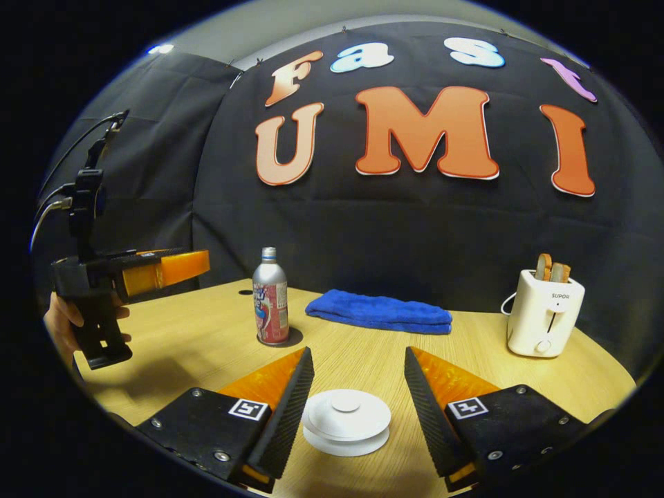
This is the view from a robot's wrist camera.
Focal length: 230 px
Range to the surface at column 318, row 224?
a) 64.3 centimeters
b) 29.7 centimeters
a
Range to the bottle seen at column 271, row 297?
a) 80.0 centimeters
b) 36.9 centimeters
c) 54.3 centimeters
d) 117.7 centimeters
b
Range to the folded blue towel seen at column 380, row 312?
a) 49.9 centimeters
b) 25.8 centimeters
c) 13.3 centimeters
a
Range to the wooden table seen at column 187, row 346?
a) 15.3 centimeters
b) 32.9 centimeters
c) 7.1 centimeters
b
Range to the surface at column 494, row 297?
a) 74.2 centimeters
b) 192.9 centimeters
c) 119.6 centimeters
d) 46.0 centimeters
d
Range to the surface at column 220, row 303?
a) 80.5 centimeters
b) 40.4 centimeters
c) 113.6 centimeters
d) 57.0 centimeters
d
